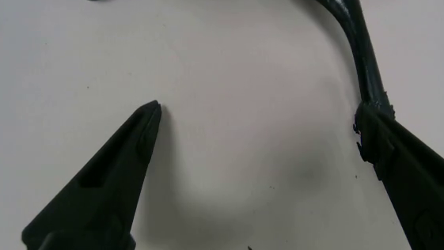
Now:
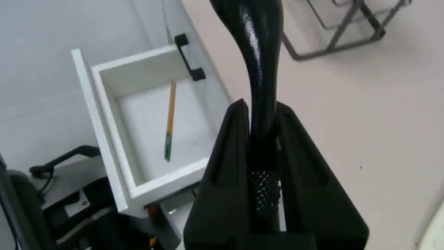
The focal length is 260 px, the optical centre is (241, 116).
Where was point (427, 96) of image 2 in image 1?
[406, 21]
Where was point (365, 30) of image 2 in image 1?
out of view
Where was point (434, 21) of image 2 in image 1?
out of view
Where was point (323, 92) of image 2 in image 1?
[157, 61]
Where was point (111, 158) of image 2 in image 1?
out of view
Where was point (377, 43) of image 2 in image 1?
out of view
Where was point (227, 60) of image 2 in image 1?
out of view
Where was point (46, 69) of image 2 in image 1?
out of view
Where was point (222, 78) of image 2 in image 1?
out of view
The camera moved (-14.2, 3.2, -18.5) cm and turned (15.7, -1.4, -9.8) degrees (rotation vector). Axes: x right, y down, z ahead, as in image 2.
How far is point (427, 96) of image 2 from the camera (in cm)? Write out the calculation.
Same point in image 1: (406, 21)
Lens distortion: small
Corrected for the turn = (406, 21) rotated by (-15.7, 1.4, 9.8) degrees = (415, 123)
Disparity in y = 123 - 96 = 27 px
Pixels from centre = 123 - 116 = 7 px
Depth = (focal length * move down - pixels from centre * move ahead) / disparity = (260 * 3.2 - 7 * (-18.5)) / 27 = (832 - (-129.5)) / 27 = 961.5 / 27 = 35.6 cm
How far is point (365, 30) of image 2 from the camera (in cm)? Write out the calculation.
Same point in image 1: out of view, so can't triangulate
Estimated depth ~ 37.6 cm
